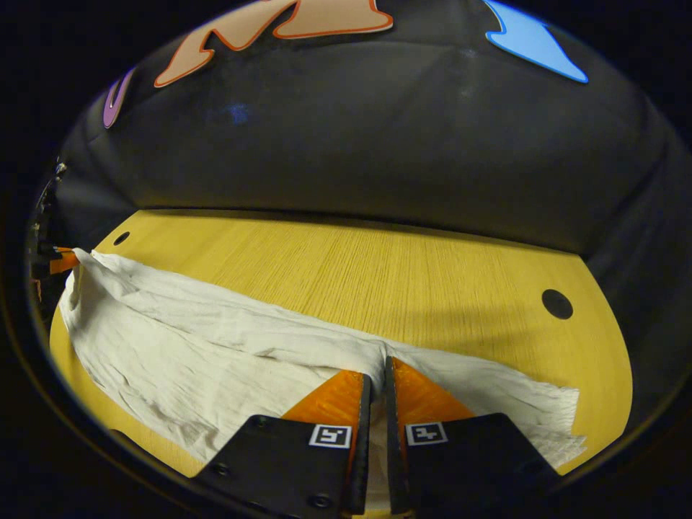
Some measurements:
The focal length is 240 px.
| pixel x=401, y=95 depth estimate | 16cm |
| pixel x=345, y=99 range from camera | 18cm |
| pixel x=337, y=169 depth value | 25cm |
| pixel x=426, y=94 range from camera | 15cm |
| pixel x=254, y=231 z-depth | 33cm |
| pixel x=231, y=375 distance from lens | 15cm |
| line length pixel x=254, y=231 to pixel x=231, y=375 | 24cm |
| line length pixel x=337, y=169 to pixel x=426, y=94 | 14cm |
